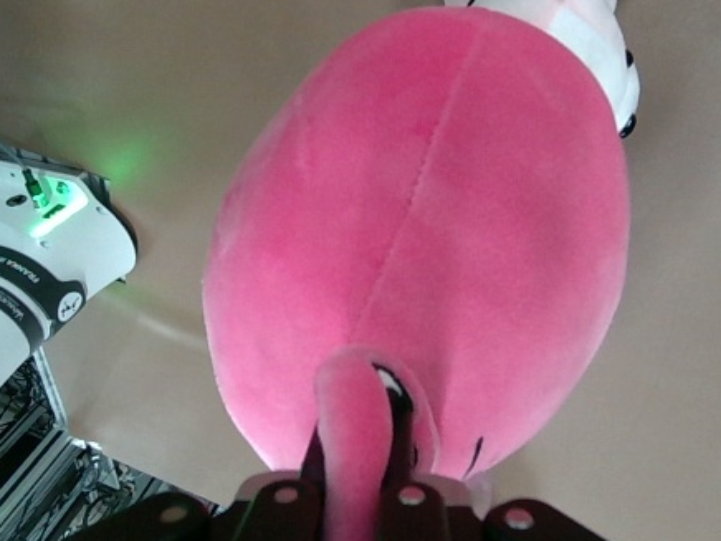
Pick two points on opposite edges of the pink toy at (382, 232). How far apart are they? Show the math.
Actual size ≈ 12.2 cm
Opposite edges: (258, 139), (577, 378)
Size in the image = sqrt((577 - 258)^2 + (378 - 139)^2) = 399 px
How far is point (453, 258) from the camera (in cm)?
16.8
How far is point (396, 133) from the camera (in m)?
0.177
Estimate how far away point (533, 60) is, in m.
0.191
